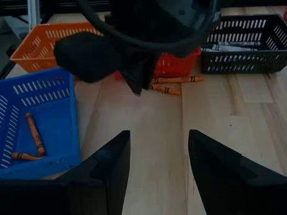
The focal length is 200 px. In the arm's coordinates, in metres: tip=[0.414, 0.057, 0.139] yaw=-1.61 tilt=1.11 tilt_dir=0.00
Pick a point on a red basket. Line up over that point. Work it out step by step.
Red basket: pixel (173, 64)
Going straight down, the gripper lands at: (160, 213)
Error right in the picture ≈ 0.032 m
Error up in the picture ≈ 0.201 m
Picture right, in the arm's axes = (cos(yaw), sin(yaw)) = (cos(-1.61), sin(-1.61)) = (-0.039, -0.999)
Picture up, in the arm's axes = (-sin(yaw), cos(yaw)) = (0.999, -0.039)
Move = error right × picture right + error up × picture up = 0.032 × (-0.039, -0.999) + 0.201 × (0.999, -0.039) = (0.200, -0.040) m
New position = tip + move = (0.414, 0.057) + (0.200, -0.040) = (0.614, 0.017) m
Distance to move = √(0.200² + (-0.040)²) = 0.204 m
Already lined up (within 0.02 m)? 0.204 ≥ 0.02, so no
